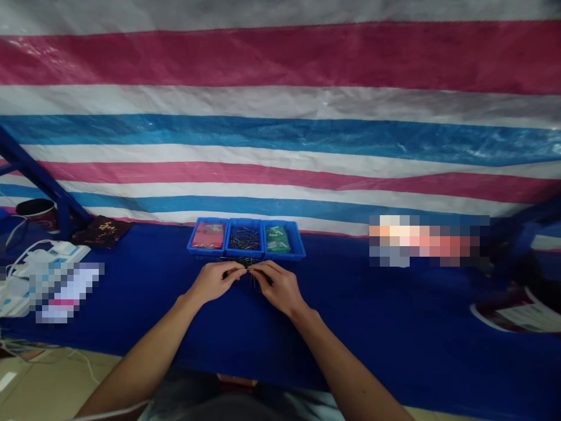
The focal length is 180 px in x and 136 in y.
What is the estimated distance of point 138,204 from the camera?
0.435 m

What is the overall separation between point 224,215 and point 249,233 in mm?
104

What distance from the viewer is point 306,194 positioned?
540mm

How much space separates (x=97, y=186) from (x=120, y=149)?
0.165m

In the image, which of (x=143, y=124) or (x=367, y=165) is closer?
(x=143, y=124)

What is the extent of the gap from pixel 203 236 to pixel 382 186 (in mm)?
466

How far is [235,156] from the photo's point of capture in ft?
1.360

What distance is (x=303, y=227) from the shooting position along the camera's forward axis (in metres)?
0.608

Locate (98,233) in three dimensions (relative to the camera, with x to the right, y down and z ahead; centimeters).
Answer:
(-58.4, 10.4, 44.7)

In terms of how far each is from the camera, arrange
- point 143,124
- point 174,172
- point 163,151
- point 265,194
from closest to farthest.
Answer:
point 143,124, point 163,151, point 174,172, point 265,194

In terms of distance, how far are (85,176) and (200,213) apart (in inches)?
13.26

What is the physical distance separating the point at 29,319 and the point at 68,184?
0.419m

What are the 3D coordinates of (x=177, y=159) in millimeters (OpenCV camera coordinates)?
(-241, -165, 389)

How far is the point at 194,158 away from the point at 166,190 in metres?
0.143

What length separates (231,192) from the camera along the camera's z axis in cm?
49.8

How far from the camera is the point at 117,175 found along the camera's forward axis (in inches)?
14.21

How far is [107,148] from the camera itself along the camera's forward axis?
1.033 ft

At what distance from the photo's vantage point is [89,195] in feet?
1.288

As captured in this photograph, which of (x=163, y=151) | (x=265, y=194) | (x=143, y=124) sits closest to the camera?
(x=143, y=124)

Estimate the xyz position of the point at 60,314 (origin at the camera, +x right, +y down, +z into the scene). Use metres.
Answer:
(-0.432, 0.284, 0.250)

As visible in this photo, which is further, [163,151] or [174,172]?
[174,172]

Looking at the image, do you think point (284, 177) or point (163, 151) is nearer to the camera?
point (163, 151)

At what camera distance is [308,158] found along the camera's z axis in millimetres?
424
